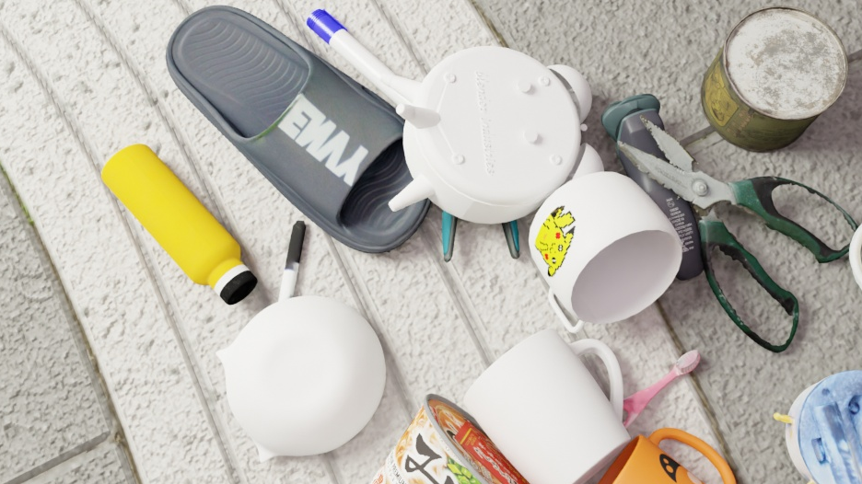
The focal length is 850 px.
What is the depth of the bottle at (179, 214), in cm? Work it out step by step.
Opposite edges: (116, 152), (246, 296)
Physical size across the line of sight: about 14.7 cm
Size in the image = sqrt((246 - 116)^2 + (296 - 152)^2) = 194 px
Depth = focal length * physical size / size in the image = 850 * 14.7 / 194 = 64.4 cm
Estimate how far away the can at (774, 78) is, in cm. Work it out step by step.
Opposite edges: (828, 25), (719, 134)
Physical size across the line of sight: about 11.7 cm
Size in the image = sqrt((828 - 719)^2 + (134 - 25)^2) = 154 px
Depth = focal length * physical size / size in the image = 850 * 11.7 / 154 = 64.6 cm
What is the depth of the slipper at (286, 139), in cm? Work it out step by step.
Opposite edges: (194, 12), (415, 233)
Physical size across the line of sight: about 23.9 cm
Size in the image = sqrt((415 - 194)^2 + (233 - 12)^2) = 313 px
Depth = focal length * physical size / size in the image = 850 * 23.9 / 313 = 64.9 cm
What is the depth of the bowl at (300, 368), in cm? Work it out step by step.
Opposite edges: (223, 374), (385, 374)
Physical size across the line of sight: about 11.4 cm
Size in the image = 385 - 223 = 162 px
Depth = focal length * physical size / size in the image = 850 * 11.4 / 162 = 59.8 cm
